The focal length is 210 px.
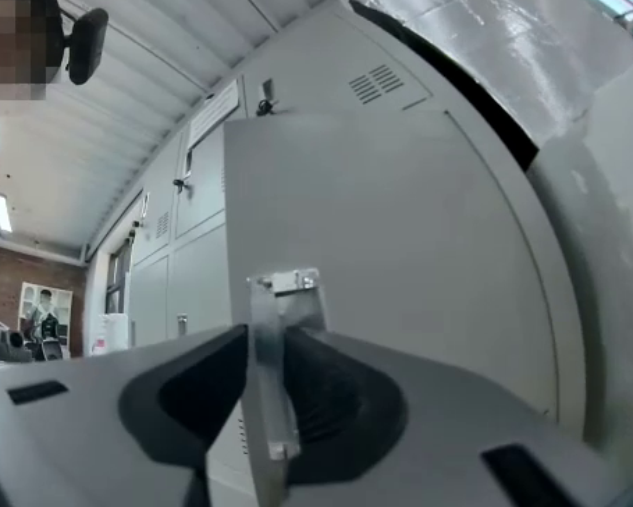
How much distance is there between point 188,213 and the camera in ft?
1.336

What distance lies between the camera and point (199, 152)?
0.443 metres

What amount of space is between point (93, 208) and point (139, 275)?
3.060 m

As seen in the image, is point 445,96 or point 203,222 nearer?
point 445,96

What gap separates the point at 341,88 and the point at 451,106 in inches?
6.59

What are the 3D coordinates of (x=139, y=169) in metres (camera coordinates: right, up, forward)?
(-1.945, 0.906, 1.683)

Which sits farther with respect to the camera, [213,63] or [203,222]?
[213,63]

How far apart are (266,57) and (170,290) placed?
0.627 metres

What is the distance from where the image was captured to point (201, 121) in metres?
0.476

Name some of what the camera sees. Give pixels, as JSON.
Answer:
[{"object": "door", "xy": [406, 240]}]

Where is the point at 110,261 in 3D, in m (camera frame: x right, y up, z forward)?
(-3.731, -0.288, 2.743)

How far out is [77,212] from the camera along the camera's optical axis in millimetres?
1823

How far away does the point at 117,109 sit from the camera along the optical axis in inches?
39.21

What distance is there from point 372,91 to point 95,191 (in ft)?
10.619

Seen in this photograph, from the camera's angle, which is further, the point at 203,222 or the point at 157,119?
the point at 157,119

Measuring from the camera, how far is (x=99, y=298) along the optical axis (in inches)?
96.05

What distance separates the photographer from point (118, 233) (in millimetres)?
2243

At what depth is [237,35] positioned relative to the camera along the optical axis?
908mm
